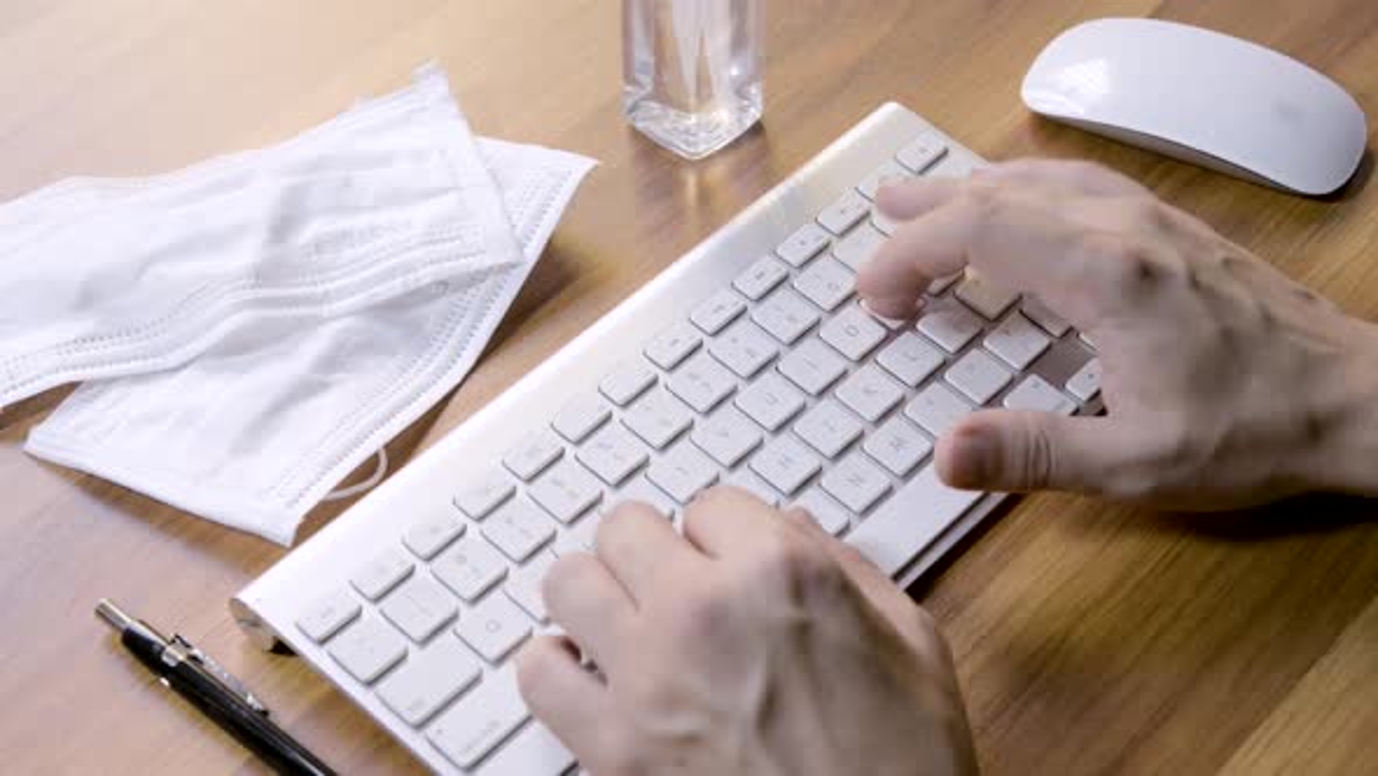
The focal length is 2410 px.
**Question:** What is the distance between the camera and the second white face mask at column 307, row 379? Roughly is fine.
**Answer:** roughly 78 cm

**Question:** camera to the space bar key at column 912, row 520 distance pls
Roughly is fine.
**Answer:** roughly 73 cm

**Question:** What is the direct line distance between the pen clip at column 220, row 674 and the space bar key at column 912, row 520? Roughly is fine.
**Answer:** roughly 21 cm

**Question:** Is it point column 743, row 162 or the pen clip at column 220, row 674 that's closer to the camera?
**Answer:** the pen clip at column 220, row 674

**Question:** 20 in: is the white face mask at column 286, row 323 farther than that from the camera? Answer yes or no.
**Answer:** yes

